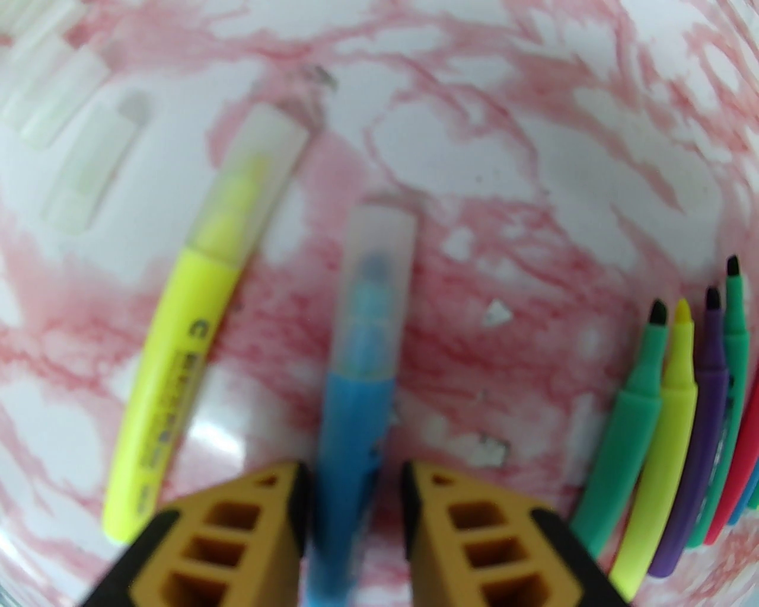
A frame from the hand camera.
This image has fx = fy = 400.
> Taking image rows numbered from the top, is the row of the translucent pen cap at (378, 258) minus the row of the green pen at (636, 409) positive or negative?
Negative
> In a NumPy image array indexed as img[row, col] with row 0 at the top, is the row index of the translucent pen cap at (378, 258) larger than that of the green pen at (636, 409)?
No
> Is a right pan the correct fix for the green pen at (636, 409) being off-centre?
Yes
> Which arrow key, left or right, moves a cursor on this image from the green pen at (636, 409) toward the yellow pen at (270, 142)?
Left
